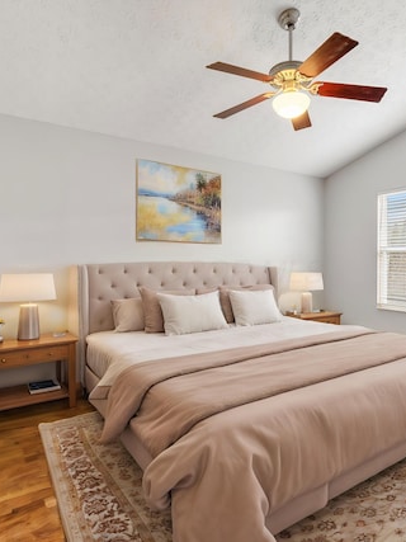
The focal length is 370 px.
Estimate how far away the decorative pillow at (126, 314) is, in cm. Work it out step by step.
Opposite edges: (127, 298), (127, 332)
Real size ≈ 30.5 cm
Apparent size = 332 - 298 = 34 px
Depth = focal length · real size / apparent size = 370 · 30.5 / 34 = 331.9 cm
